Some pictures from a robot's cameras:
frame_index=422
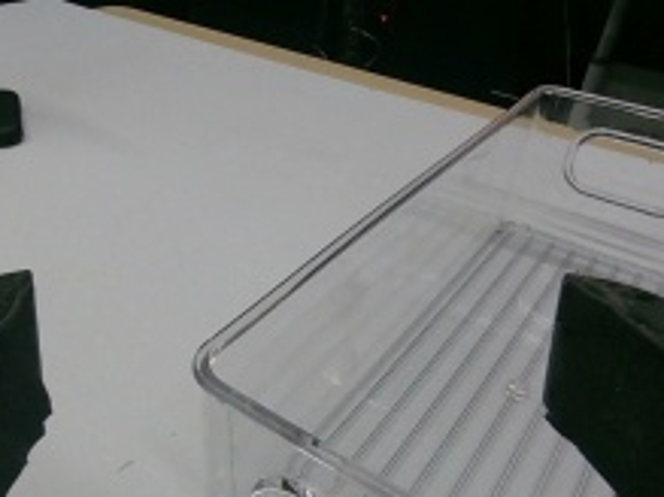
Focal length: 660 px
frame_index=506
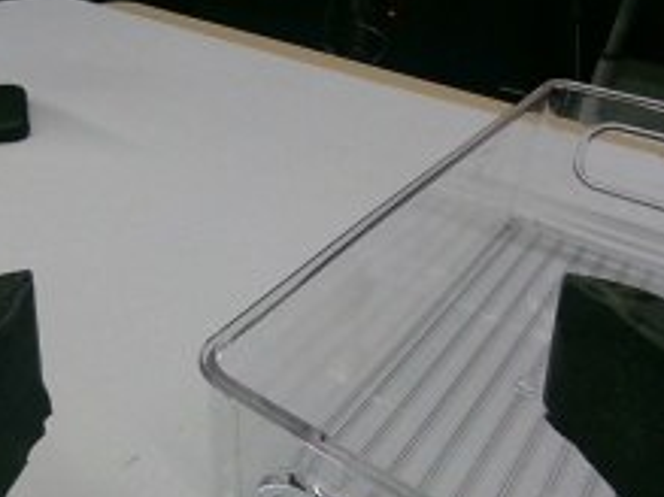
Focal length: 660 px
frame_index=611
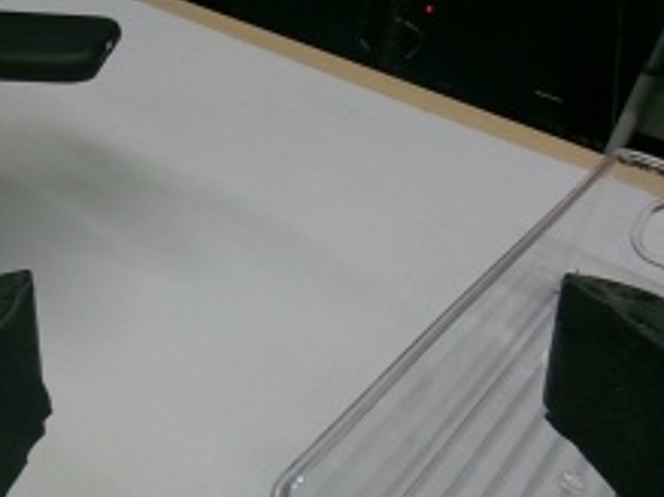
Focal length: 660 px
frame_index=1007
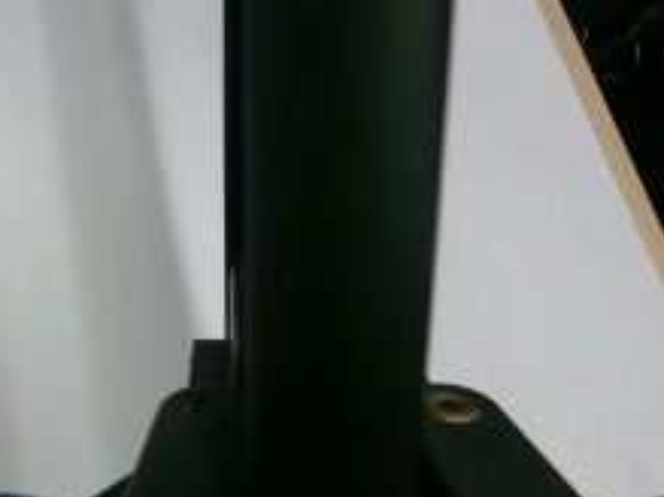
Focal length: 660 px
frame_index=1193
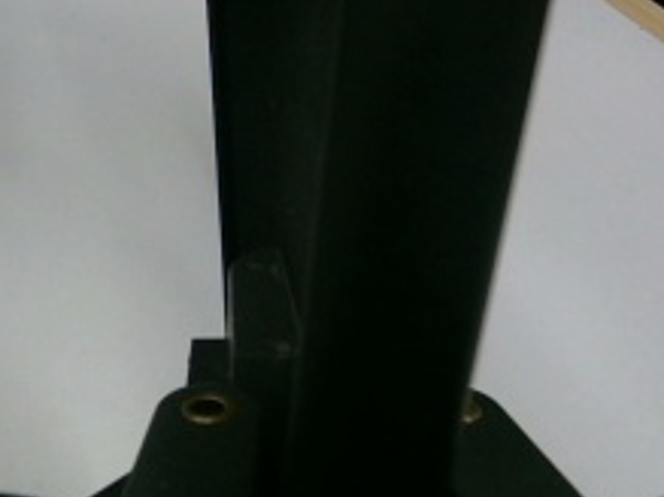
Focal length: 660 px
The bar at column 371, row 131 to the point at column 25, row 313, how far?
18.7 cm.

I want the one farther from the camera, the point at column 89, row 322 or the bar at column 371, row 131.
The point at column 89, row 322.

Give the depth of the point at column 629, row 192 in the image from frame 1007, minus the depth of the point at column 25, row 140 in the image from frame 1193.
24.2 cm.

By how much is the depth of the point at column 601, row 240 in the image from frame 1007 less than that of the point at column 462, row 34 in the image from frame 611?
167.3 cm.

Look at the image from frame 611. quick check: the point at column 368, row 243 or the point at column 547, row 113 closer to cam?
The point at column 368, row 243.

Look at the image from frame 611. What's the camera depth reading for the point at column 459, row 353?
22.4 cm.

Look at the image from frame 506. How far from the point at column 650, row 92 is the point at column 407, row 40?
75.4 cm.

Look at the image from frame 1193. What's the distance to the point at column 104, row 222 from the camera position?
23.7 cm.

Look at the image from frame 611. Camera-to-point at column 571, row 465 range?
25.0 cm.

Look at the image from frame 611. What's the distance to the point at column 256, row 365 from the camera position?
26.3 cm.

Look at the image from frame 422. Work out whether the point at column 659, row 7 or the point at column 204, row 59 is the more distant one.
The point at column 659, row 7.

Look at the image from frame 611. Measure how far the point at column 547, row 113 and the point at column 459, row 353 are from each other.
190.0 cm.

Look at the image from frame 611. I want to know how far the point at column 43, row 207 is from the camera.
32.8 cm.

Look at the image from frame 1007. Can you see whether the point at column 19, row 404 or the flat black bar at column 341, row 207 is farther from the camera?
The point at column 19, row 404.

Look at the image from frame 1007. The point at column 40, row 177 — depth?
17.6 cm.

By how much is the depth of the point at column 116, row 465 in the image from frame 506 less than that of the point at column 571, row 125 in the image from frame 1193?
16.8 cm.

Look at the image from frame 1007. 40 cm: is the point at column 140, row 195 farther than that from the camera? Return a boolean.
False

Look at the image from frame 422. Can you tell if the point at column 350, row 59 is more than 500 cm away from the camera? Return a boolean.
False

